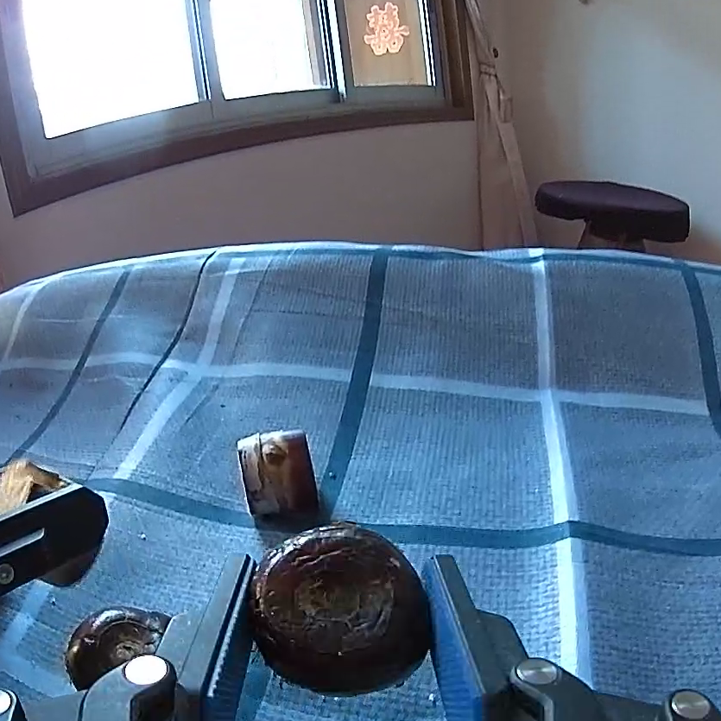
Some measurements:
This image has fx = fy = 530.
**Question:** In terms of distance from the camera, is the dark fruit at (341, 610) closer or farther than the blue checked cloth at (553, 419)?
(A) closer
(B) farther
**Answer:** A

**Question:** Does the dark fruit at (341, 610) span more than 17 millimetres in width?
(A) No
(B) Yes
**Answer:** B

**Question:** To reach the blue checked cloth at (553, 419) in this image, which way should the dark fruit at (341, 610) go vertically?
(A) down
(B) up
**Answer:** B

**Question:** From the viewpoint of the camera, is the blue checked cloth at (553, 419) to the right or left of the dark fruit at (341, 610)?
(A) right
(B) left
**Answer:** A

